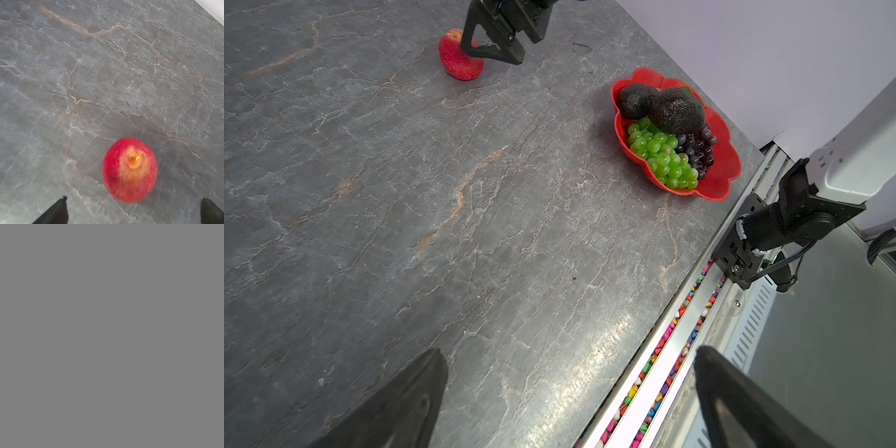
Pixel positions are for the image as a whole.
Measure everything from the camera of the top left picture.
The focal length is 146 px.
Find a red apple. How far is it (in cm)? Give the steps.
Location: (130, 169)
Endpoints: (102, 164), (156, 176)
Size in the image = √((156 - 102)² + (176 - 164)²) = 55 px
Actual size ≈ 5.1 cm
Depth = focal length × actual size / size in the image = 146 × 5.1 / 55 = 13.5 cm
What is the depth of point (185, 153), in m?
0.190
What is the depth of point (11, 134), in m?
0.161
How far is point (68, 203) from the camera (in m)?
0.156
